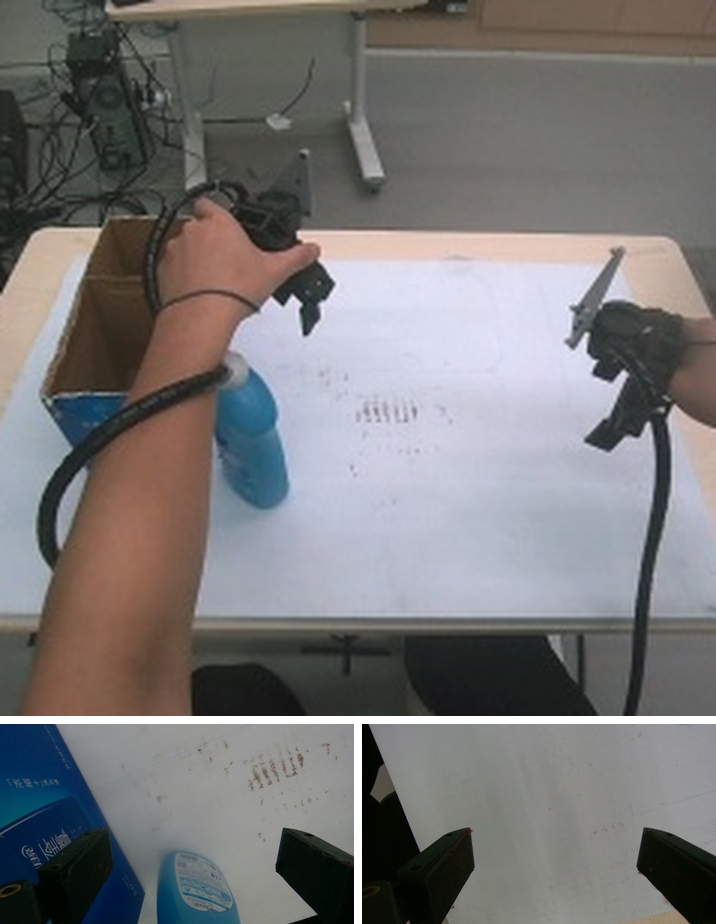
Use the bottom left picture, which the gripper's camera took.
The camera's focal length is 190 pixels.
Please compute the straight-line distance between the bottle at [197, 891] and the surface at [237, 866].

Close to 11.4 cm.

From the surface at [325, 902], how far is the surface at [317, 883]?

That's roughly 0.7 cm.

What's the range from the camera to the surface at [279, 795]?

The depth is 24.6 cm.

Estimate how far from the lens the bottle at [197, 891] is.

About 18.2 cm from the camera.

